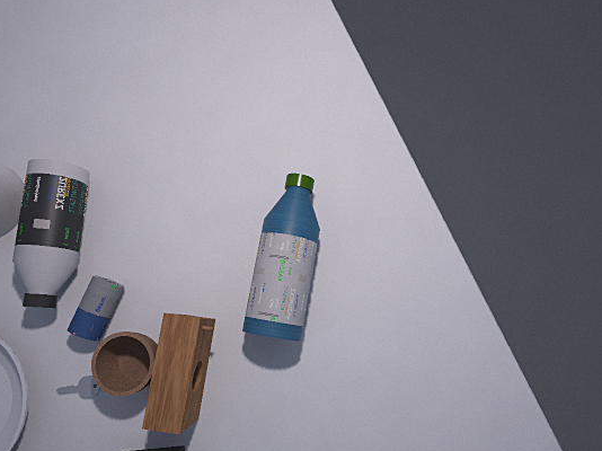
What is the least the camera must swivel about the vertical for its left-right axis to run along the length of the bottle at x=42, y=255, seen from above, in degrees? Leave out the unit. 87
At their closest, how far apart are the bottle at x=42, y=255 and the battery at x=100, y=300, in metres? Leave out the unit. 0.019
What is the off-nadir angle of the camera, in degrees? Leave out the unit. 13
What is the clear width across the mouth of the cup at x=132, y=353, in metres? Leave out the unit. 0.053
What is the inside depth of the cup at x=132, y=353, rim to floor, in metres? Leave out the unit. 0.038
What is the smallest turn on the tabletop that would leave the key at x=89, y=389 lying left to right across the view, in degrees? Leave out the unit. 6
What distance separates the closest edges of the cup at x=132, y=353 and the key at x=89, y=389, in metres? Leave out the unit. 0.021
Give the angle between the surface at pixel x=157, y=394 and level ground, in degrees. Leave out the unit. 0
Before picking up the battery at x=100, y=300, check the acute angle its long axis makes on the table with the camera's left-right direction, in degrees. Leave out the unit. 68
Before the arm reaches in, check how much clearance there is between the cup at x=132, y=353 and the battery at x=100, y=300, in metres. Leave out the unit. 0.015
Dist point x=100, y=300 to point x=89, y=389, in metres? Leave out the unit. 0.097
